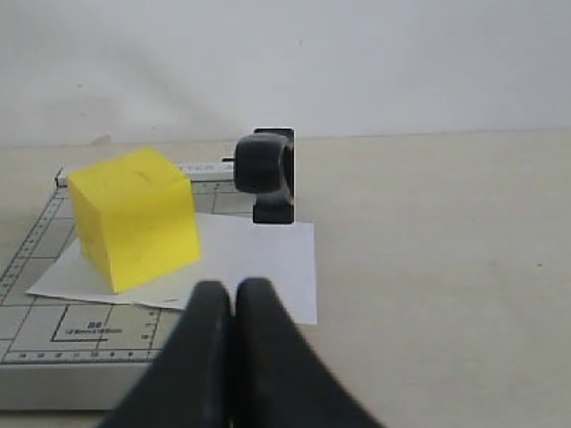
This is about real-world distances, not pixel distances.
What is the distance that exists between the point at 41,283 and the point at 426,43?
414 mm

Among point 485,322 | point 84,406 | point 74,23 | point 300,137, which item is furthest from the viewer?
point 300,137

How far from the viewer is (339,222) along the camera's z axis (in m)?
0.569

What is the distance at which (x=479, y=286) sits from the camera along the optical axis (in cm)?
49.0

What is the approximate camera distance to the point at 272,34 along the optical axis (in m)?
0.659

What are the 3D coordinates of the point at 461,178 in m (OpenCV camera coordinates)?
(0.152, -0.032, 0.620)

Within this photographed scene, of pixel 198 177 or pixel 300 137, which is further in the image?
pixel 300 137

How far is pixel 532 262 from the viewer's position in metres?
0.511

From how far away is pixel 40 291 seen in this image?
440 mm

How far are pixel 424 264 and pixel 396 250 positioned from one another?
25mm

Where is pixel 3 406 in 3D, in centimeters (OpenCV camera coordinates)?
(-16.0, 10.8, 40.0)

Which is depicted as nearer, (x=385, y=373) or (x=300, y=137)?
(x=385, y=373)

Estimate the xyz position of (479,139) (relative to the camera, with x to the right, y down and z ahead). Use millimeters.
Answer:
(188, -74, 689)

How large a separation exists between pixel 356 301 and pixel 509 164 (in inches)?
9.51

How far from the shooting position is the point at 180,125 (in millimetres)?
715

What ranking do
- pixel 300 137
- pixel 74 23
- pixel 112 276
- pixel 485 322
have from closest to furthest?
pixel 112 276 < pixel 485 322 < pixel 74 23 < pixel 300 137

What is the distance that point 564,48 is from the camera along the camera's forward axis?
25.89 inches

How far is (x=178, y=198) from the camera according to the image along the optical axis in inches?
16.99

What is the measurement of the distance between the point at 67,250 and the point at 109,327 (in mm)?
94

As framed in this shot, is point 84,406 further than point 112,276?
No

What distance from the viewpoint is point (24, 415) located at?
0.406 m

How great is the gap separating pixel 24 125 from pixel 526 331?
530 mm

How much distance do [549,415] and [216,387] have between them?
351mm
